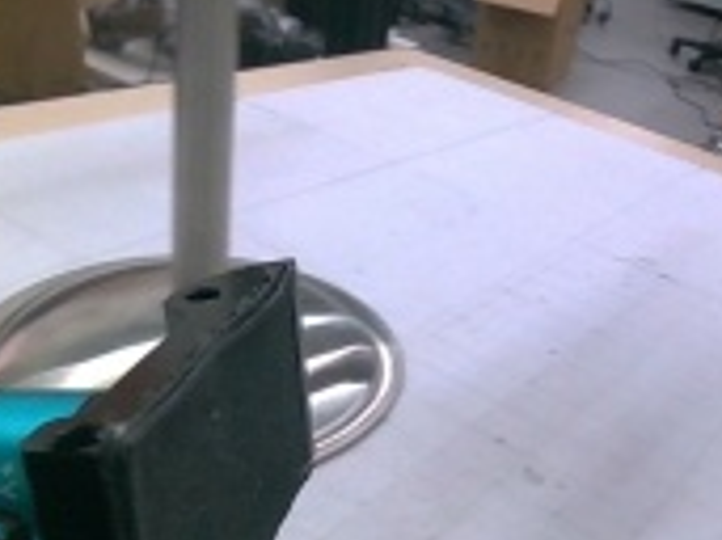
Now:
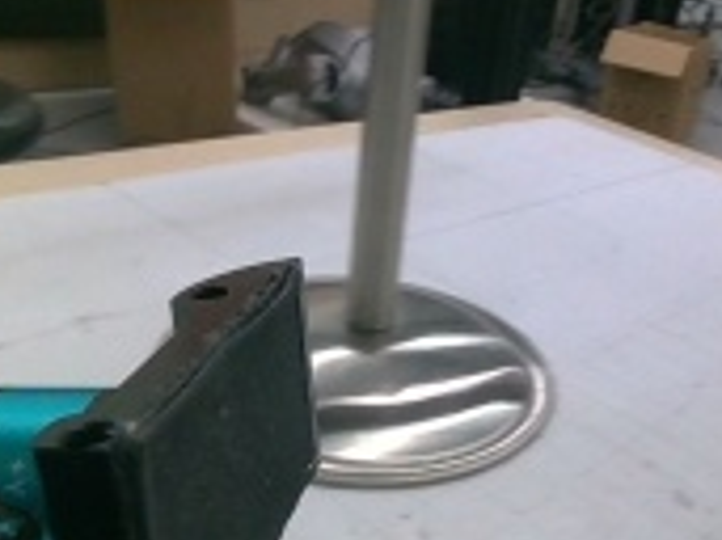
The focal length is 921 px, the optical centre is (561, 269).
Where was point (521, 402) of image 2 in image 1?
[367, 383]
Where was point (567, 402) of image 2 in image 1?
[416, 379]
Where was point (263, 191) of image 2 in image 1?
[89, 162]
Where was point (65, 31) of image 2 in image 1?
out of view
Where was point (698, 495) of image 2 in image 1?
[549, 470]
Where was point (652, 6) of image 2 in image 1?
out of view
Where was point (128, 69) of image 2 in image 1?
out of view
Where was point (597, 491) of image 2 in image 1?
[445, 474]
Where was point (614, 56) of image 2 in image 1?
out of view
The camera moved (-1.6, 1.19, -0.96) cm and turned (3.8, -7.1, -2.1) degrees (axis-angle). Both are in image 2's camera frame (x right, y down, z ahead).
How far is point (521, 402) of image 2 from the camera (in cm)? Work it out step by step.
Match in image 1: (367, 383)
Lens distortion: small
Without the rotation = (367, 383) rotated by (-3.8, 7.1, 2.1) degrees = (477, 438)
Disparity in x = 477 - 521 = -44 px
Pixels from centre = 477 - 561 = -84 px
Depth = (focal length · move right - pixels from centre · move ahead) / disparity = (921 · (-1.6) - (-84) · (-0.96)) / (-44) = (-1473.6 - 80.64) / (-44) = -1554.24 / (-44) = 35.3 cm
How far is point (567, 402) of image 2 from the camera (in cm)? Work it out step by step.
Match in image 1: (416, 379)
Lens distortion: small
Without the rotation = (416, 379) rotated by (-3.8, 7.1, 2.1) degrees = (525, 437)
Disparity in x = 525 - 567 = -42 px
Pixels from centre = 525 - 561 = -36 px
Depth = (focal length · move right - pixels from centre · move ahead) / disparity = (921 · (-1.6) - (-36) · (-0.96)) / (-42) = (-1473.6 - 34.56) / (-42) = -1508.16 / (-42) = 35.9 cm
